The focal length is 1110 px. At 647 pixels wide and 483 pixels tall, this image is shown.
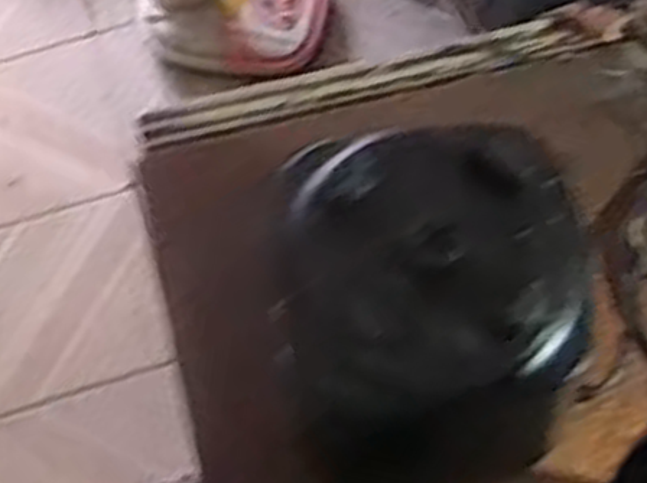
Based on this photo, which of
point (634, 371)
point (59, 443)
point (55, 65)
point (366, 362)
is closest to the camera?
point (366, 362)

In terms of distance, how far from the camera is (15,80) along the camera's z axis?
182.7 centimetres

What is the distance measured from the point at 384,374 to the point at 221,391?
227mm

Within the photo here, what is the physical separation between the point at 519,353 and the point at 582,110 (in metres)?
0.339

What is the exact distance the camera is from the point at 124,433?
5.140 feet

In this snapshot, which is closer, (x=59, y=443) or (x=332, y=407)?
(x=332, y=407)

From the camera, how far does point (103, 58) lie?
1.818 metres

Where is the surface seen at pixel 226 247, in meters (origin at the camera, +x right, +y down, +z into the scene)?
(-0.068, 0.004, 0.784)

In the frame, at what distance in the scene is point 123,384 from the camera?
1.583 m

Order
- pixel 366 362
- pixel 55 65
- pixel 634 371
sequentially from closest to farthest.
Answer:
1. pixel 366 362
2. pixel 634 371
3. pixel 55 65

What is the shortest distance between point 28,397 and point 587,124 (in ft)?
3.351

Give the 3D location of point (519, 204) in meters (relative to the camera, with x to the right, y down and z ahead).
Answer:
(0.108, -0.021, 0.611)

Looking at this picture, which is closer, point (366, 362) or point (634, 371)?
point (366, 362)

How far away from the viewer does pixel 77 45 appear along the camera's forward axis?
1840 millimetres

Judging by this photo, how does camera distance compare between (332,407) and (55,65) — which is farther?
(55,65)

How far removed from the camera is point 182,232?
79.7cm

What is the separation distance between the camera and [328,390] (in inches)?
23.83

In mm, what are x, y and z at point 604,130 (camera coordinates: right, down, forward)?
(220, -87, 860)

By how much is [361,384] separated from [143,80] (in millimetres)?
1275

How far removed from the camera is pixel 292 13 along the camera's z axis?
1792 mm

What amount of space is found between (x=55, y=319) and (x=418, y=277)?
1.144m

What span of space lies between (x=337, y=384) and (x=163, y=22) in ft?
4.221

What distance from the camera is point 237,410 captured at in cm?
78.2
